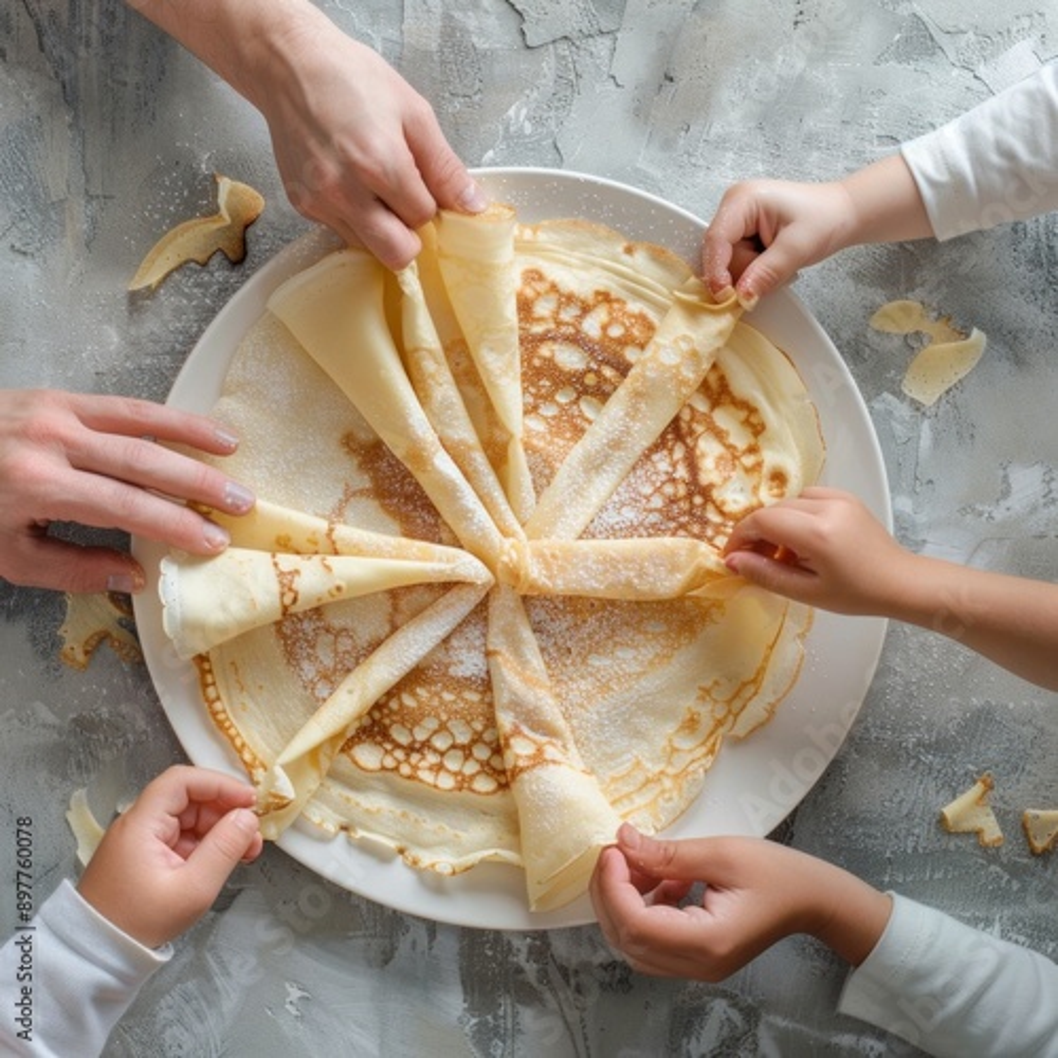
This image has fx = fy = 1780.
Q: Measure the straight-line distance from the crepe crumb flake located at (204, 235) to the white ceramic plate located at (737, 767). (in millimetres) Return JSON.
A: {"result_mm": 340}
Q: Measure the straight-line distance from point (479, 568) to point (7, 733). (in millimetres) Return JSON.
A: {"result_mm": 238}
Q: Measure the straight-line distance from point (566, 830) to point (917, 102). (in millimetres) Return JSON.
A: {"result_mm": 375}
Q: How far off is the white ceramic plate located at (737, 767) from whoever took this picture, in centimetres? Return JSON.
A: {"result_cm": 78.1}
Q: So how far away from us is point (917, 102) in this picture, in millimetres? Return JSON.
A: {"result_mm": 833}
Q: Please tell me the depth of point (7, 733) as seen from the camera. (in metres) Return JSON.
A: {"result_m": 0.817}
